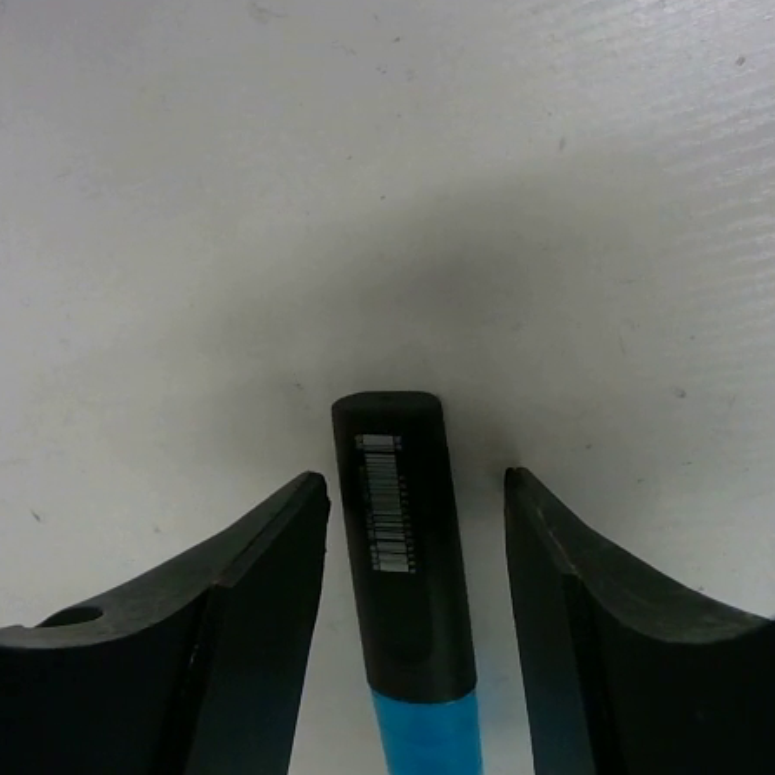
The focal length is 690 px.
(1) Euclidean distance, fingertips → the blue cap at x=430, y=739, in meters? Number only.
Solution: 0.059
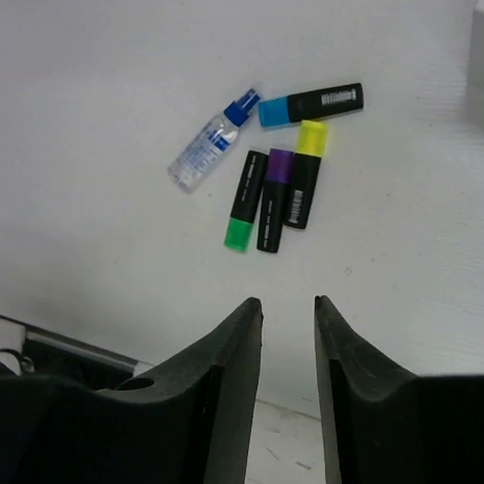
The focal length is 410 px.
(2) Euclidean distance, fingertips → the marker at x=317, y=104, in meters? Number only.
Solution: 0.287
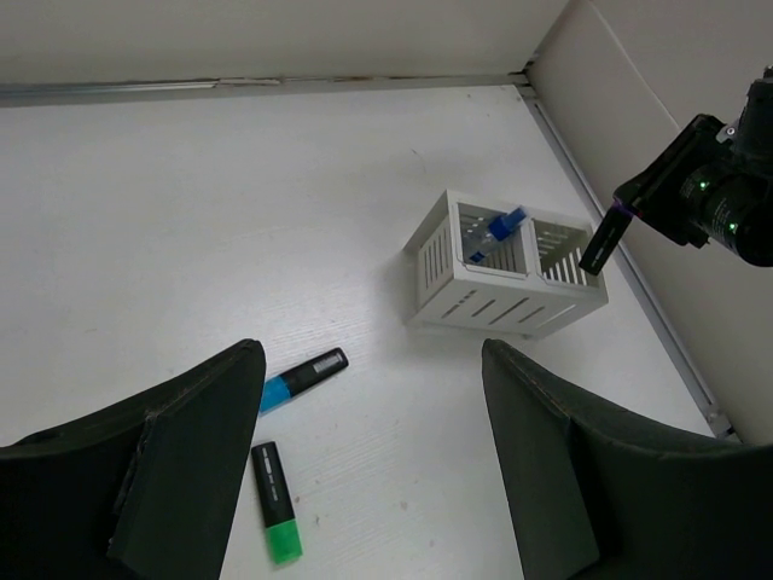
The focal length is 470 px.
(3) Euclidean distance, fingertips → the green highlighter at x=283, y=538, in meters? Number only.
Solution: 0.342
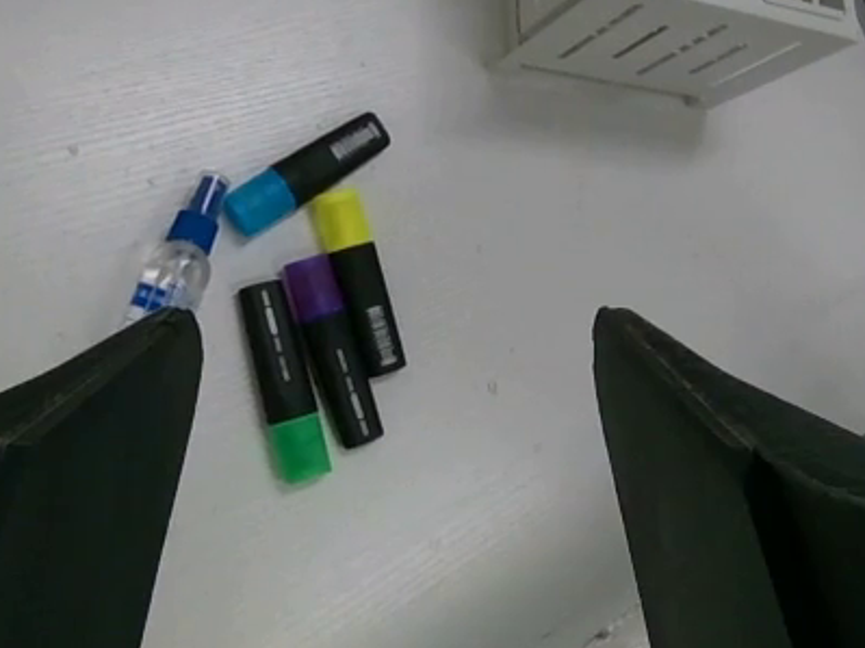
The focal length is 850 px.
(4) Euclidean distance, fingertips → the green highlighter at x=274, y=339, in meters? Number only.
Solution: 0.298
